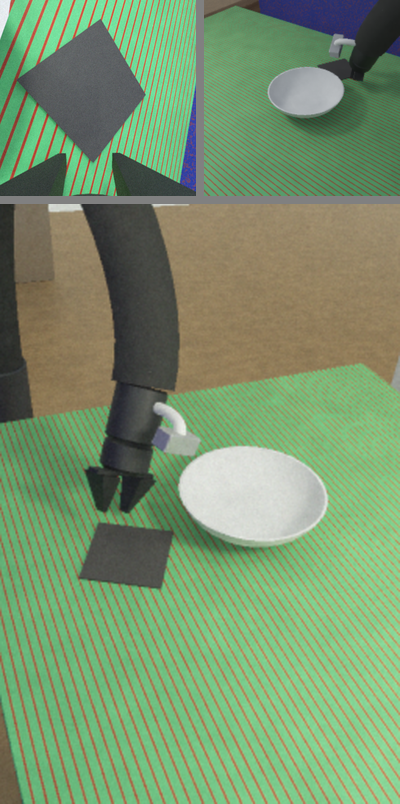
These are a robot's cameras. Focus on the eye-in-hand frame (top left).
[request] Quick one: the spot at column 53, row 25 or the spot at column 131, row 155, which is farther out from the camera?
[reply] the spot at column 131, row 155
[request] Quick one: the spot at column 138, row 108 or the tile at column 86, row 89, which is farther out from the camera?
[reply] the spot at column 138, row 108
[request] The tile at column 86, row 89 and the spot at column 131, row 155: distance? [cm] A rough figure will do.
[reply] 9 cm
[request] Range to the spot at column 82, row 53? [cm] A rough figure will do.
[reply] 13 cm
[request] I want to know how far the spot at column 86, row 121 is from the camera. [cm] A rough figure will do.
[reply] 13 cm
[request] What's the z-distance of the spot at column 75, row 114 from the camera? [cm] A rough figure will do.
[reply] 12 cm
